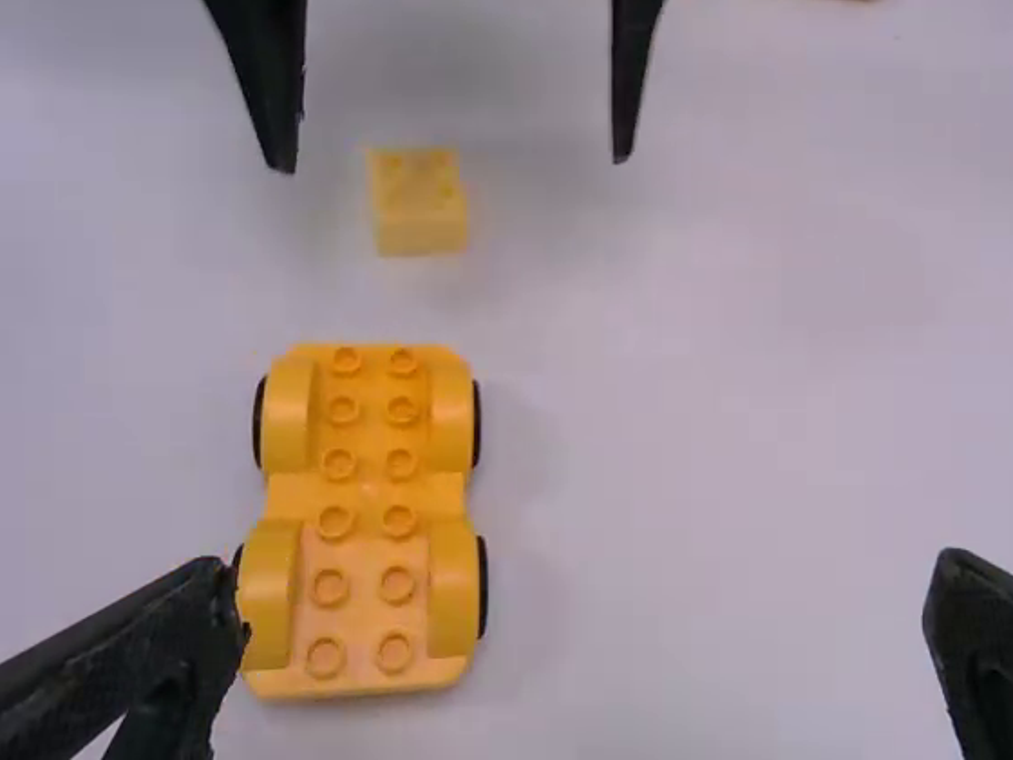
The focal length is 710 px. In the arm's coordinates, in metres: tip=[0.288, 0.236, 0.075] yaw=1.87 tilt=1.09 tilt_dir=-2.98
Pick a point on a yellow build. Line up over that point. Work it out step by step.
Yellow build: pixel (364, 560)
Spot straight below the gripper: (481, 716)
Offset right in the image ≈ -0.035 m
Offset up in the image ≈ 0.032 m
Image right, in the arm's axes = (cos(yaw), sin(yaw)) = (cos(1.87), sin(1.87)) = (-0.295, 0.956)
Image up, in the arm's axes = (-sin(yaw), cos(yaw)) = (-0.956, -0.295)
Move = offset right × image right + offset up × image up = -0.035 × (-0.295, 0.956) + 0.032 × (-0.956, -0.295) = (-0.020, -0.043) m
Goal = tip + move = (0.288, 0.236) + (-0.020, -0.043) = (0.268, 0.193) m
Distance to move = √((-0.020)² + (-0.043)²) = 0.047 m
Lined up to begin with (within 0.02 m)? 0.047 ≥ 0.02, so no
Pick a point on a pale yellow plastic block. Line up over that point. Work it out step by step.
Pale yellow plastic block: pixel (416, 189)
Spot straight below the gripper: (481, 716)
Offset right in the image ≈ -0.038 m
Offset up in the image ≈ 0.168 m
Image right, in the arm's axes = (cos(yaw), sin(yaw)) = (cos(1.87), sin(1.87)) = (-0.295, 0.956)
Image up, in the arm's axes = (-sin(yaw), cos(yaw)) = (-0.956, -0.295)
Move = offset right × image right + offset up × image up = -0.038 × (-0.295, 0.956) + 0.168 × (-0.956, -0.295) = (-0.149, -0.086) m
Goal = tip + move = (0.288, 0.236) + (-0.149, -0.086) = (0.139, 0.150) m
Distance to move = √((-0.149)² + (-0.086)²) = 0.172 m
Lined up to begin with (within 0.02 m)? 0.172 ≥ 0.02, so no
